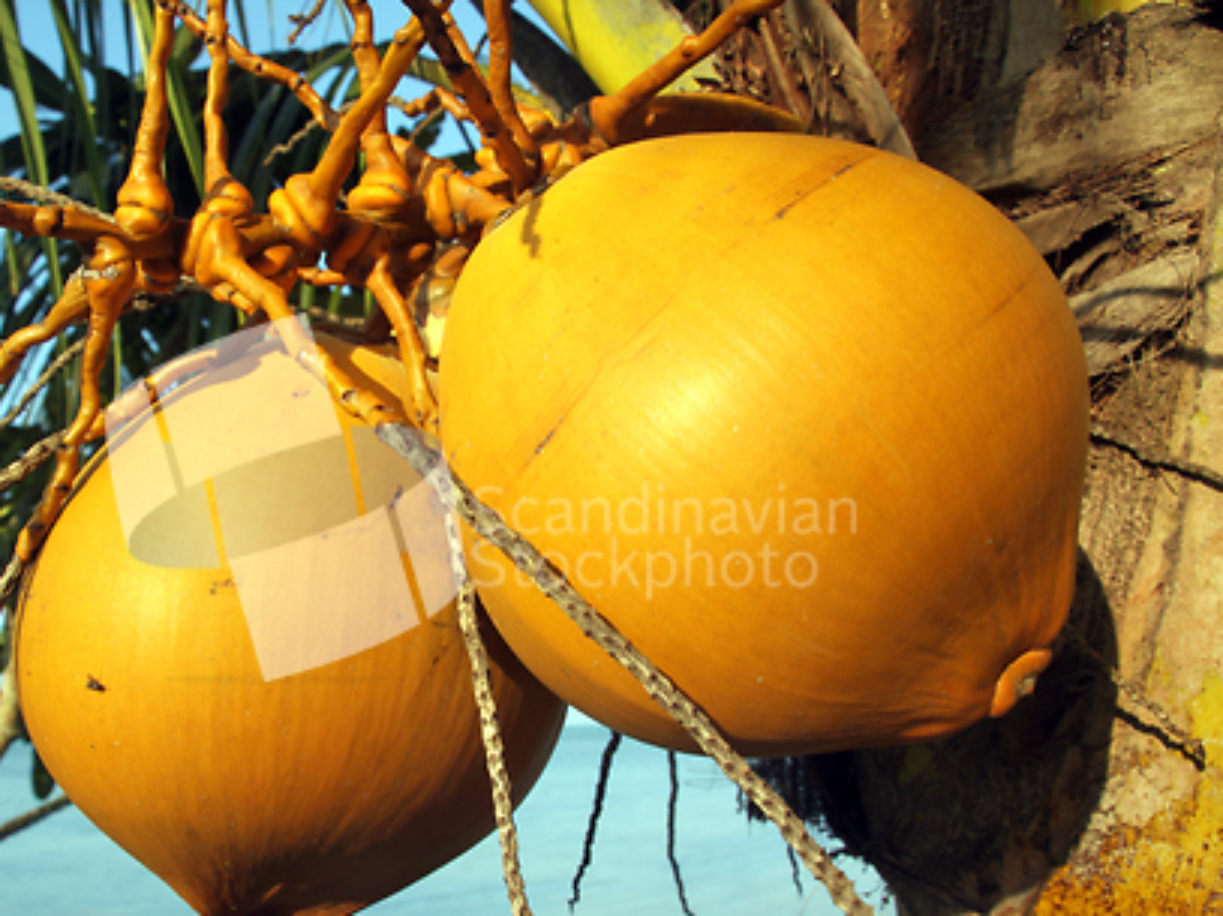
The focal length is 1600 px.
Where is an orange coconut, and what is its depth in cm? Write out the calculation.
Position in the image: (776, 436)
Edges: (488, 238), (1053, 641)
Span in pixels = sqrt((1053 - 488)**2 + (641 - 238)**2) = 694 px
Real span ~ 22.0 cm
Depth = focal length * real span / span in pixels = 1600 * 22.0 / 694 = 50.7 cm
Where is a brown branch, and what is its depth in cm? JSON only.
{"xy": [653, 689], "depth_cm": 48.5}
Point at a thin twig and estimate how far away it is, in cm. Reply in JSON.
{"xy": [494, 758], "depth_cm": 49.6}
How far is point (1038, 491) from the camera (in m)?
0.506
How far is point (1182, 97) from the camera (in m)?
0.685
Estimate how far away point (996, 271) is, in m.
0.515
